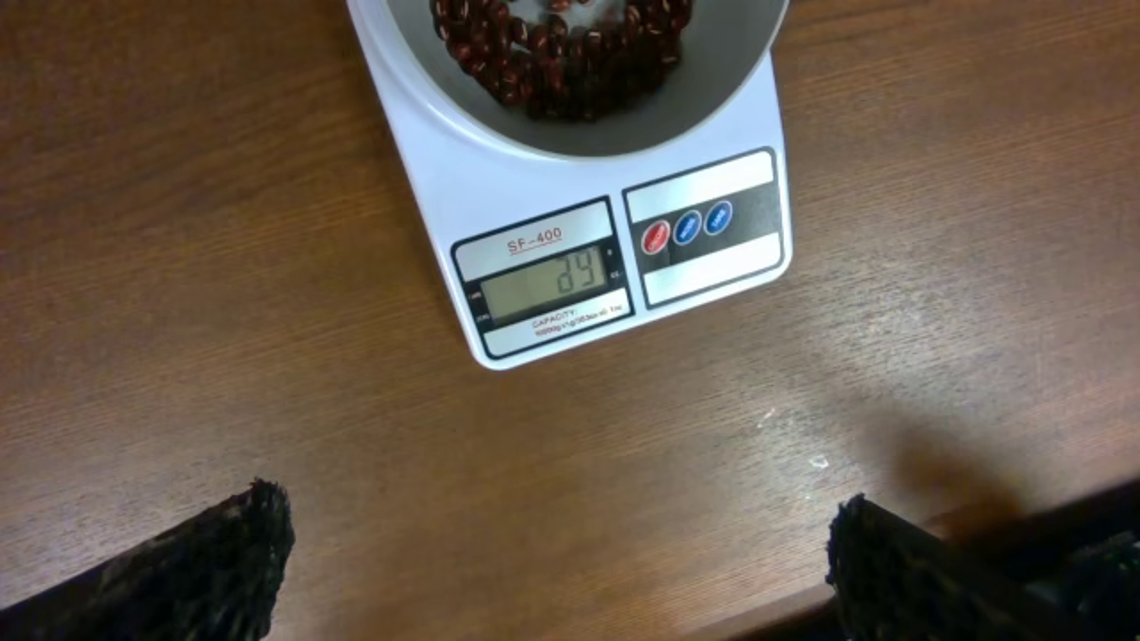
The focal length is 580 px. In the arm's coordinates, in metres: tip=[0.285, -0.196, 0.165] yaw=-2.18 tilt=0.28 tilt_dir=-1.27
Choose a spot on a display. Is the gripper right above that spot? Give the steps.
Display: at (553, 282)
Going straight down, the gripper lands at: (504, 315)
Offset right in the picture ≈ 0.021 m
Offset up in the picture ≈ 0.013 m
Picture right, in the arm's axes = (cos(yaw), sin(yaw)) = (cos(-2.18), sin(-2.18)) = (-0.572, -0.820)
Picture up, in the arm's axes = (-sin(yaw), cos(yaw)) = (0.820, -0.572)
Move = offset right × picture right + offset up × picture up = 0.021 × (-0.572, -0.820) + 0.013 × (0.820, -0.572) = (-0.001, -0.025) m
Goal = tip + move = (0.285, -0.196) + (-0.001, -0.025) = (0.284, -0.221) m
Distance to move = √((-0.001)² + (-0.025)²) = 0.025 m
Lined up (within 0.02 m)? 0.025 ≥ 0.02, so no
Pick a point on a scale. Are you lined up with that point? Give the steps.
Scale: at (588, 246)
Going straight down, the gripper lands at: (504, 315)
Offset right in the picture ≈ 0.036 m
Offset up in the picture ≈ 0.029 m
Picture right, in the arm's axes = (cos(yaw), sin(yaw)) = (cos(-2.18), sin(-2.18)) = (-0.572, -0.820)
Picture up, in the arm's axes = (-sin(yaw), cos(yaw)) = (0.820, -0.572)
Move = offset right × picture right + offset up × picture up = 0.036 × (-0.572, -0.820) + 0.029 × (0.820, -0.572) = (0.003, -0.046) m
Goal = tip + move = (0.285, -0.196) + (0.003, -0.046) = (0.288, -0.242) m
Distance to move = √(0.003² + (-0.046)²) = 0.046 m
Lined up (within 0.02 m)? 0.046 ≥ 0.02, so no
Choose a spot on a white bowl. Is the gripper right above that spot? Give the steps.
White bowl: at (725, 38)
Going straight down, the gripper lands at: (504, 315)
Offset right in the picture ≈ 0.068 m
Offset up in the picture ≈ 0.101 m
Picture right, in the arm's axes = (cos(yaw), sin(yaw)) = (cos(-2.18), sin(-2.18)) = (-0.572, -0.820)
Picture up, in the arm's axes = (-sin(yaw), cos(yaw)) = (0.820, -0.572)
Move = offset right × picture right + offset up × picture up = 0.068 × (-0.572, -0.820) + 0.101 × (0.820, -0.572) = (0.044, -0.114) m
Goal = tip + move = (0.285, -0.196) + (0.044, -0.114) = (0.329, -0.310) m
Distance to move = √(0.044² + (-0.114)²) = 0.122 m
Lined up (within 0.02 m)? 0.122 ≥ 0.02, so no
